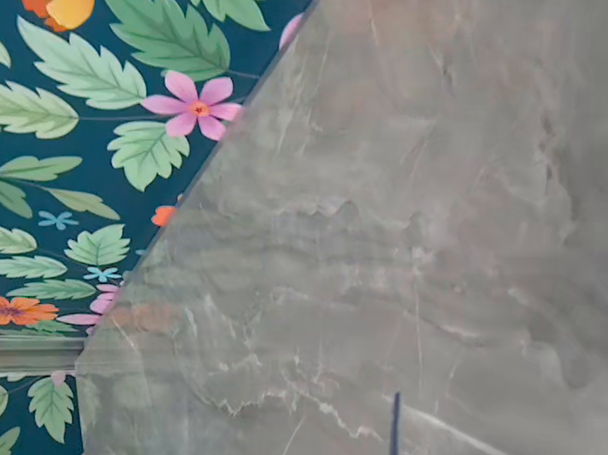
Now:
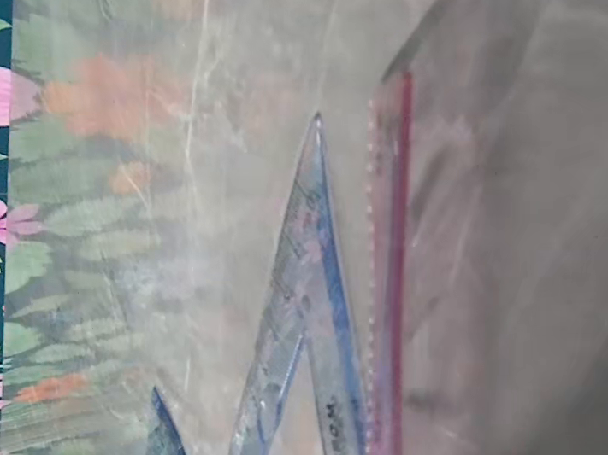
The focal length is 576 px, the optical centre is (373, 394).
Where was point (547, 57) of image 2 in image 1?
out of view
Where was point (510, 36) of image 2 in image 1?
out of view
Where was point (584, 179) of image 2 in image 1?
out of view
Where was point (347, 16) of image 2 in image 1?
out of view
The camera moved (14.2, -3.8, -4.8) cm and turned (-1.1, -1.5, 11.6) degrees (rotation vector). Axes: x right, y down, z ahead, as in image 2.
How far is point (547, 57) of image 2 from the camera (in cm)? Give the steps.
In image 1: out of view, so can't triangulate
Depth ≈ 6.8 cm
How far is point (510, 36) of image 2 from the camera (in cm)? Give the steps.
In image 1: out of view, so can't triangulate
Depth ≈ 7.1 cm
